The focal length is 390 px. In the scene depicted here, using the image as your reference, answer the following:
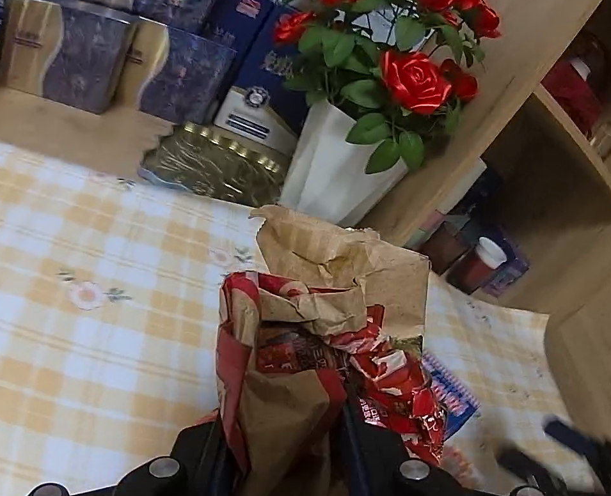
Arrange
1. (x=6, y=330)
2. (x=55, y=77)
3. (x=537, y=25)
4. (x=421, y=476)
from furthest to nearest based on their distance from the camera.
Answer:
(x=55, y=77)
(x=537, y=25)
(x=6, y=330)
(x=421, y=476)

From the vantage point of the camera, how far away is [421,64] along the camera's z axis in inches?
14.96

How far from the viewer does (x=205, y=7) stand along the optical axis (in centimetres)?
50.4

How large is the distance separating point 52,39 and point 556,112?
730 millimetres

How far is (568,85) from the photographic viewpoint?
60.5 cm

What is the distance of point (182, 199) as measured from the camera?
1.461 feet

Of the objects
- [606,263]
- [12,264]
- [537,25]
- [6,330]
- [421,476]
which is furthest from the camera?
[606,263]

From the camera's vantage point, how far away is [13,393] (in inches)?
7.87

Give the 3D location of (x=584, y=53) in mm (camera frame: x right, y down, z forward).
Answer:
(598, -439, 612)

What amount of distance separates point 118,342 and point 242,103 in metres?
0.53

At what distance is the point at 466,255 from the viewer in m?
0.71

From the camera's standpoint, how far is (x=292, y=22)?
1.513 feet

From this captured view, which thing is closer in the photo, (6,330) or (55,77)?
(6,330)

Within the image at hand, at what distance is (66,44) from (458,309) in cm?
75.7

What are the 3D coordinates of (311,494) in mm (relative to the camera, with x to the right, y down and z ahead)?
(2, 68, 94)

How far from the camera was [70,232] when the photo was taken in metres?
0.33

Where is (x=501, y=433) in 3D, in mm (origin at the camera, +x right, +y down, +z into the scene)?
(275, 245, 448)

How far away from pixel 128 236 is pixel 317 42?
28.4 cm

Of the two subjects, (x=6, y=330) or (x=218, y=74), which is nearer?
(x=6, y=330)

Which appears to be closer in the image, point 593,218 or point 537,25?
point 537,25

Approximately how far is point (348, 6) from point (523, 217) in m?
0.70

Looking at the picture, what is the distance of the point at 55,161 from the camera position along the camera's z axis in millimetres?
380

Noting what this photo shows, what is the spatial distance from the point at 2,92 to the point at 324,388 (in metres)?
0.69
